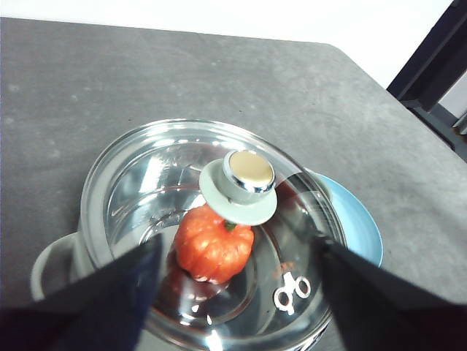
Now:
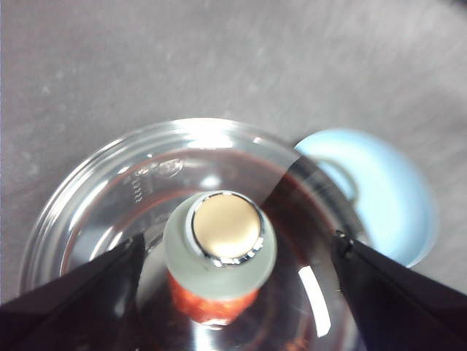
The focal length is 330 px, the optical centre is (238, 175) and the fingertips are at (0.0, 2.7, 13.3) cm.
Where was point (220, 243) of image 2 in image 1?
[247, 179]
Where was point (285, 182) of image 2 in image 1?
[284, 187]
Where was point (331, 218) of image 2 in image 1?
[318, 225]
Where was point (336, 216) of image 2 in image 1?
[322, 225]
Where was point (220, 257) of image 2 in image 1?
[247, 184]
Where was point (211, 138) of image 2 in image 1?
[230, 139]
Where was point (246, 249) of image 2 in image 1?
[264, 185]
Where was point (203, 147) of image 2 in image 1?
[221, 145]
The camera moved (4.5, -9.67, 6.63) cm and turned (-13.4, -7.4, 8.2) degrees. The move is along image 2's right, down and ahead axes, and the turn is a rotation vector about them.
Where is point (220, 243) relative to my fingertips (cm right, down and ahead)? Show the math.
Same point in image 1: (247, 179)
Lens distortion: small
With the camera's turn undone = (247, 179) rotated by (13.4, 7.4, -8.2) degrees = (286, 96)
Disparity in y = 96 - 243 = -147 px
Pixels from centre = 96 - 175 = -79 px
Depth = (focal length * move down - pixels from centre * move ahead) / disparity = (330 * (-9.67) - (-79) * 6.63) / (-147) = (-3191.1 - (-523.77)) / (-147) = -2667.33 / (-147) = 18.1 cm
Right of the camera = (x - centre x) * depth / focal length = (220 - 238) * 18.1 / 330 = -1.0 cm
Down from the camera = (y - centre y) * depth / focal length = (243 - 175) * 18.1 / 330 = 3.7 cm
From the fingertips = (right, down, depth) - fingertips = (-1.0, 3.7, 18.1) - (0.0, 2.7, 13.3) = (-1.0, 1.0, 4.8) cm
Between the fingers? no
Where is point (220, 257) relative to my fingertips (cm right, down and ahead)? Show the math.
Same point in image 1: (247, 184)
Lens distortion: small
With the camera's turn undone = (247, 184) rotated by (13.4, 7.4, -8.2) degrees = (286, 101)
Disparity in y = 101 - 257 = -156 px
Pixels from centre = 101 - 175 = -74 px
Depth = (focal length * move down - pixels from centre * move ahead) / disparity = (330 * (-9.67) - (-74) * 6.63) / (-156) = (-3191.1 - (-490.62)) / (-156) = -2700.48 / (-156) = 17.3 cm
Right of the camera = (x - centre x) * depth / focal length = (220 - 238) * 17.3 / 330 = -0.9 cm
Down from the camera = (y - centre y) * depth / focal length = (257 - 175) * 17.3 / 330 = 4.3 cm
From the fingertips = (right, down, depth) - fingertips = (-0.9, 4.3, 17.3) - (0.0, 2.7, 13.3) = (-0.9, 1.6, 4.0) cm
Between the fingers? no
